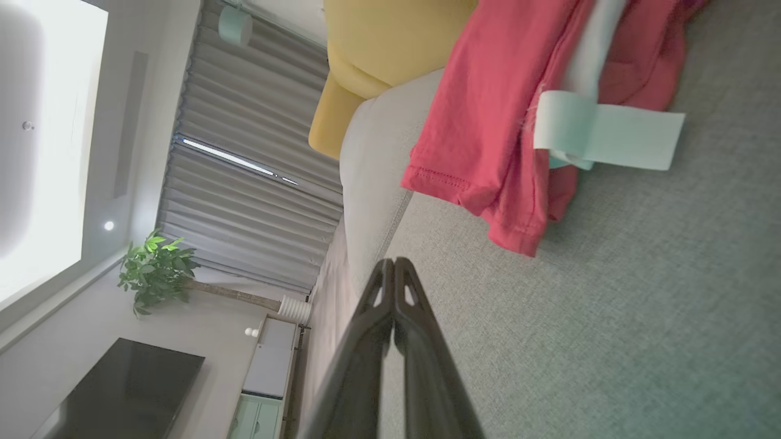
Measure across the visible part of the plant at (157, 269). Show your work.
True size ≈ 71.2 cm
Edges: (119, 282), (191, 259)
Apparent size = √((191 − 119)² + (282 − 259)²) = 76 px
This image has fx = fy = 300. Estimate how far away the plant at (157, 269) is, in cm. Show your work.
Distance from the camera = focal length × true size ÷ apparent size = 300 × 71.2 ÷ 76 = 281.1 cm
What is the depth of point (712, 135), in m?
0.110
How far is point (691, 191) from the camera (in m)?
0.112
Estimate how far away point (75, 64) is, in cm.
209.5
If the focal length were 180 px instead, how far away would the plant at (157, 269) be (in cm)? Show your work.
Distance from the camera = focal length × true size ÷ apparent size = 180 × 71.2 ÷ 76 = 168.6 cm
